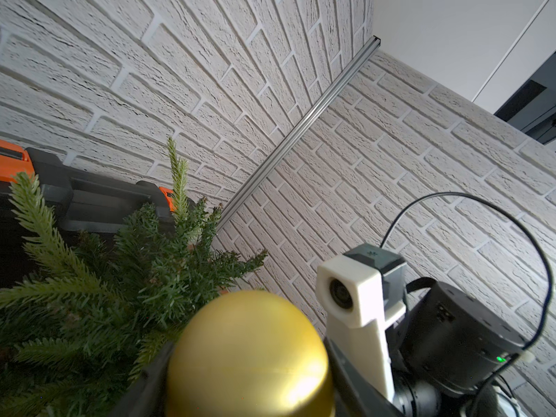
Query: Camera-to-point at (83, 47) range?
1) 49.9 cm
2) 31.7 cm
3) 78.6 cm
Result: 2
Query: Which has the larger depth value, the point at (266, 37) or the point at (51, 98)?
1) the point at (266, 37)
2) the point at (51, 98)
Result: 1
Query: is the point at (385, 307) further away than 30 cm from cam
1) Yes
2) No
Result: 2
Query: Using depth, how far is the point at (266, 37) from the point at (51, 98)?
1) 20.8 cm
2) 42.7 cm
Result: 2
